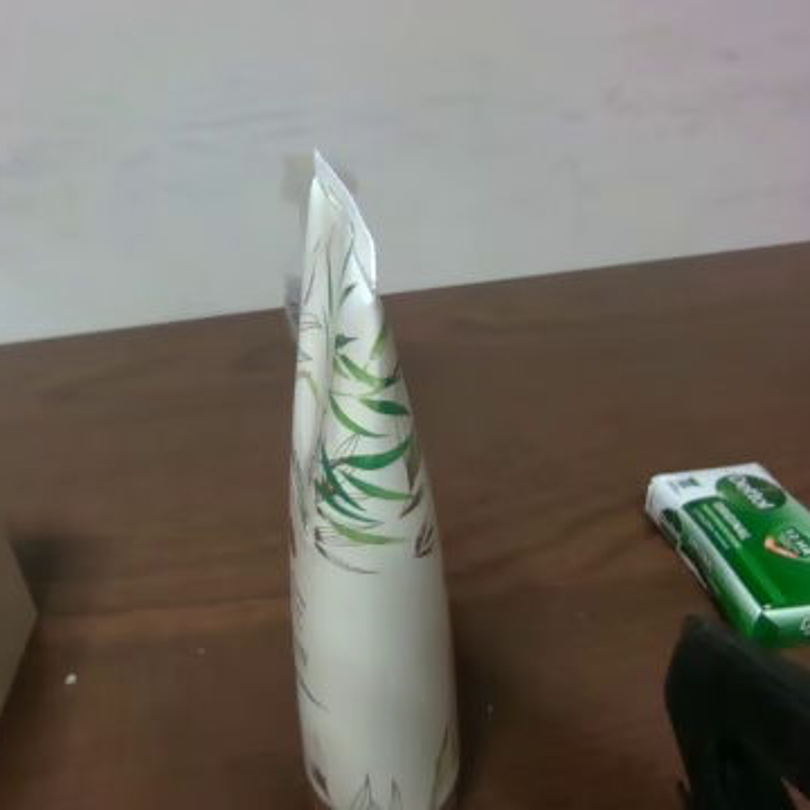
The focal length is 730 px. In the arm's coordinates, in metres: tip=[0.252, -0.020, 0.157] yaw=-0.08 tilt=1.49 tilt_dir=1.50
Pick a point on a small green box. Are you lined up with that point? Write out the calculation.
Small green box: pixel (795, 588)
Going straight down, the gripper lands: below the picture
Gap right in the picture ≈ 0.165 m
Gap up in the picture ≈ 0.141 m
Picture right, in the arm's axes = (cos(yaw), sin(yaw)) = (cos(-0.08), sin(-0.08)) = (0.997, -0.080)
Picture up, in the arm's axes = (-sin(yaw), cos(yaw)) = (0.080, 0.997)
Move = gap right · picture right + gap up · picture up = 0.165 · (0.997, -0.080) + 0.141 · (0.080, 0.997) = (0.176, 0.127) m
New position = tip + move = (0.252, -0.020) + (0.176, 0.127) = (0.428, 0.107) m
Length of the move = √(0.176² + 0.127²) = 0.217 m
Lined up (within 0.02 m)? 0.217 ≥ 0.02, so no
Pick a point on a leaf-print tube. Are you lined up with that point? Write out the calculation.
Leaf-print tube: pixel (370, 617)
Going straight down, the gripper lands: below the picture
Gap right in the picture ≈ 0.007 m
Gap up in the picture ≈ 0.065 m
Picture right, in the arm's axes = (cos(yaw), sin(yaw)) = (cos(-0.08), sin(-0.08)) = (0.997, -0.080)
Picture up, in the arm's axes = (-sin(yaw), cos(yaw)) = (0.080, 0.997)
Move = gap right · picture right + gap up · picture up = 0.007 · (0.997, -0.080) + 0.065 · (0.080, 0.997) = (0.012, 0.064) m
New position = tip + move = (0.252, -0.020) + (0.012, 0.064) = (0.264, 0.044) m
Length of the move = √(0.012² + 0.064²) = 0.065 m
Lined up (within 0.02 m)? 0.065 ≥ 0.02, so no
